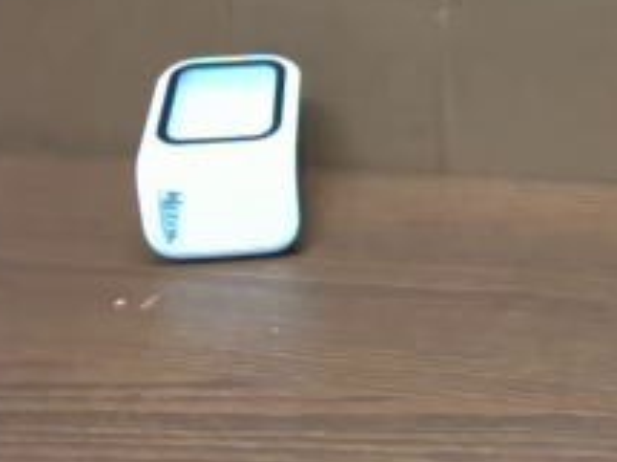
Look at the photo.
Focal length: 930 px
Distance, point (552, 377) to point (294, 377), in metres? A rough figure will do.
Estimated: 0.12 m.
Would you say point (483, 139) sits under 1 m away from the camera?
Yes
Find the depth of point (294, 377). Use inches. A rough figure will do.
The depth is 18 in.
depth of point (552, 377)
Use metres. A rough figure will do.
Its depth is about 0.42 m.
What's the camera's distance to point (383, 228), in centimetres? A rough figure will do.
That's 58 cm.
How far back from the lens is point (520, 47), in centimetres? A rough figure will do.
Depth: 59 cm.
